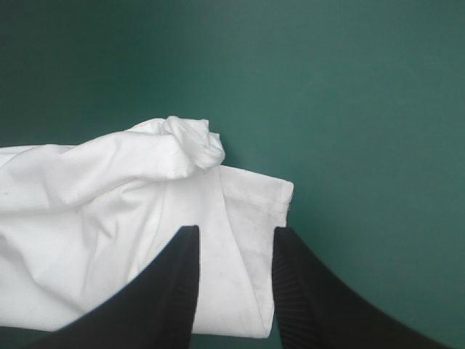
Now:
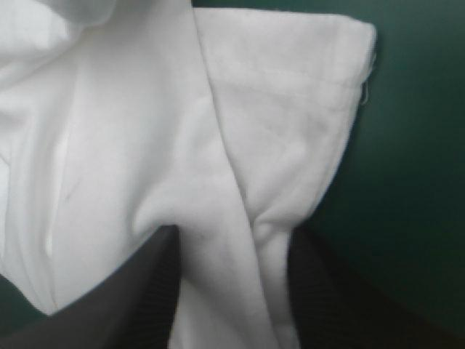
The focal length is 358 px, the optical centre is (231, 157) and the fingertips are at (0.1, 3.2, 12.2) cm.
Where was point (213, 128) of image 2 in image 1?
[225, 216]
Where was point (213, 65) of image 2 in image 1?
[225, 189]
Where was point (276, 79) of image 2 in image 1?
[254, 198]
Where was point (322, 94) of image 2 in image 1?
[275, 206]
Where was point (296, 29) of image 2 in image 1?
[266, 181]
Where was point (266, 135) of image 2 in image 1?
[247, 222]
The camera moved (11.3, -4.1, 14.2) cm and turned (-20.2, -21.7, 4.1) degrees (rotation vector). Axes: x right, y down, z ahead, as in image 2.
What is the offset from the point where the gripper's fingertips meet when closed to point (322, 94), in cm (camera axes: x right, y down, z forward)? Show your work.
Same point in image 1: (275, 206)
Lens distortion: small
Without the rotation = (275, 206) rotated by (20.2, 21.7, -4.1) degrees = (430, 65)
Shift in x = 430 − 322 = 108 px
Pixels from centre = 430 − 231 = 199 px
Depth = (focal length × move right − pixels from centre × move ahead) ÷ shift = (358 × 11.3 − 199 × 14.2) ÷ 108 = (4045.4 − 2825.8) ÷ 108 = 1219.6 ÷ 108 = 11.3 cm
Right of the camera = (x − centre x) × depth ÷ focal length = (322 − 231) × 11.3 ÷ 358 = 2.9 cm
Down from the camera = (y − centre y) × depth ÷ focal length = (94 − 157) × 11.3 ÷ 358 = -2.0 cm
Offset = (right, down, depth) − fingertips = (2.9, -2.0, 11.3) − (0.1, 3.2, 12.2) = (2.8, -5.2, -0.9) cm
Is that point where the fingertips would close? no
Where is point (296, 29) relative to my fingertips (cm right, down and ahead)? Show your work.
Same point in image 1: (266, 181)
Lens distortion: small
Without the rotation = (266, 181) rotated by (20.2, 21.7, -4.1) degrees = (419, 37)
Shift in x = 419 − 296 = 123 px
Pixels from centre = 419 − 231 = 188 px
Depth = (focal length × move right − pixels from centre × move ahead) ÷ shift = (358 × 11.3 − 188 × 14.2) ÷ 123 = (4045.4 − 2669.6) ÷ 123 = 1375.8 ÷ 123 = 11.2 cm
Right of the camera = (x − centre x) × depth ÷ focal length = (296 − 231) × 11.2 ÷ 358 = 2.0 cm
Down from the camera = (y − centre y) × depth ÷ focal length = (29 − 157) × 11.2 ÷ 358 = -4.0 cm
Offset = (right, down, depth) − fingertips = (2.0, -4.0, 11.2) − (0.1, 3.2, 12.2) = (1.9, -7.2, -1.0) cm
Is that point where the fingertips would close? no
